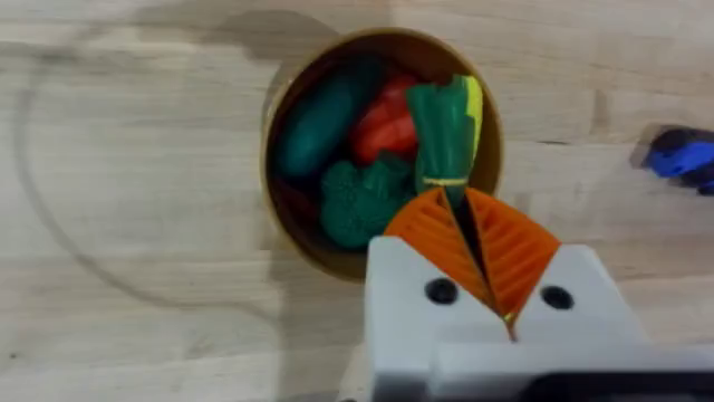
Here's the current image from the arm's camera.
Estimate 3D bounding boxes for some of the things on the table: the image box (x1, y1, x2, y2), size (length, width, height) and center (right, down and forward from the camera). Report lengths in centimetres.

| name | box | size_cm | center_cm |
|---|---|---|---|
| brown bowl | [261, 28, 503, 280] | [13.8, 11.6, 9.6] | [0.2, -3.9, 26.1] |

